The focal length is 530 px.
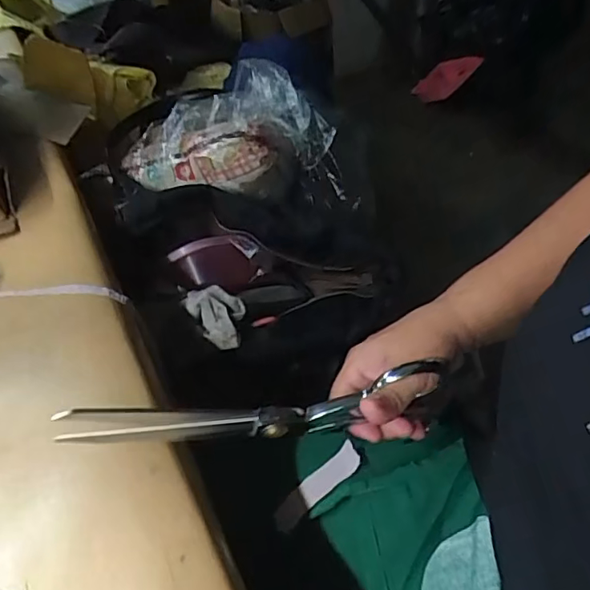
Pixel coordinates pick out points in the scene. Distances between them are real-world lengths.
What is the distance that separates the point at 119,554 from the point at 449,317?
0.800 feet

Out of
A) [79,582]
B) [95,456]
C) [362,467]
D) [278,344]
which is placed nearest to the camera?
[79,582]

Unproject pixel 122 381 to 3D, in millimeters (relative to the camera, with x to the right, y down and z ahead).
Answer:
(-122, 61, 375)

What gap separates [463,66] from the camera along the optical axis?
1994 millimetres

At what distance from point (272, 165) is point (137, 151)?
154 mm

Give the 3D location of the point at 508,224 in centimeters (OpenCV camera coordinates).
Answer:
(77.2, -25.7, 192.0)

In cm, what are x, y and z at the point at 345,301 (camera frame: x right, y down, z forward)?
(5.8, 0.8, 60.1)

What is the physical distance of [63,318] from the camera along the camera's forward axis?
41.3 cm

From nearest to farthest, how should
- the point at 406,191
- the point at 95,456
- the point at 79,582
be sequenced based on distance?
the point at 79,582 < the point at 95,456 < the point at 406,191

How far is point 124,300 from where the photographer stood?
44.4cm

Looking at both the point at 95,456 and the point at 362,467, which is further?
the point at 362,467

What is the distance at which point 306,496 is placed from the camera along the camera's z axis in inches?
16.92

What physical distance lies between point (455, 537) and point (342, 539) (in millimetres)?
108

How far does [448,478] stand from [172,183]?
416 millimetres

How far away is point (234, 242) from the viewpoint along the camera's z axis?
0.612 metres

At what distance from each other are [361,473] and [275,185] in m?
0.335

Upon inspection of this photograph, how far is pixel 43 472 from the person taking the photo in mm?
335

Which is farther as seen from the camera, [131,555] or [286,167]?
[286,167]

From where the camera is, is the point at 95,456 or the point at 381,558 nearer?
the point at 95,456

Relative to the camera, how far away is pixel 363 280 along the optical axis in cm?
64.1

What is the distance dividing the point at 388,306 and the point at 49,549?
39.9cm

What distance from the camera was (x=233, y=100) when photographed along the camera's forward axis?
22.47 inches

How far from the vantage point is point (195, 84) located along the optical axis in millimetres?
995
